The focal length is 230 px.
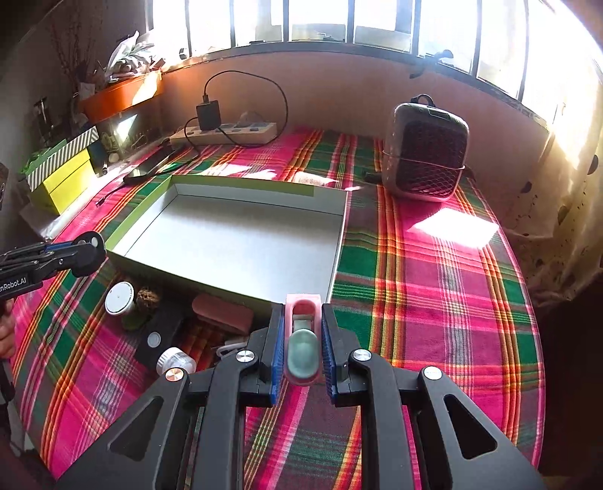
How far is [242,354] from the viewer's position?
2.99 inches

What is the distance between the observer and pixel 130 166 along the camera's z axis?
0.406m

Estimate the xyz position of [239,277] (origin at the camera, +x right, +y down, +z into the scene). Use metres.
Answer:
(-0.055, 0.023, 0.207)

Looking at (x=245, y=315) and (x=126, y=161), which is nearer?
(x=245, y=315)

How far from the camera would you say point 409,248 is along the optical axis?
0.234 meters

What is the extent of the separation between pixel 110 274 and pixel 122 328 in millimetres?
81

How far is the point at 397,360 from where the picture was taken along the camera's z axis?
0.154 m

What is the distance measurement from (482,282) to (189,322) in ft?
0.989

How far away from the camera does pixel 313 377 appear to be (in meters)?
0.090

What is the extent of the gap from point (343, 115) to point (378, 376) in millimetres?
525

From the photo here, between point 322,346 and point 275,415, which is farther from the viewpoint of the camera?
point 275,415

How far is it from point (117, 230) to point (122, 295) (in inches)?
3.77

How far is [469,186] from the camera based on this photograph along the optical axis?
352mm

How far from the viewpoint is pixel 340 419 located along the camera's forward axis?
127 mm

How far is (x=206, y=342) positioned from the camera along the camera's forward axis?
16.5 cm

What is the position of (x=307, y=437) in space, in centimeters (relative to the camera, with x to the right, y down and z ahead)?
(0.5, 12.3, 11.9)

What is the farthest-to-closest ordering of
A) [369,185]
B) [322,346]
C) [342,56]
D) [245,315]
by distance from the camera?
[342,56] > [369,185] > [245,315] > [322,346]
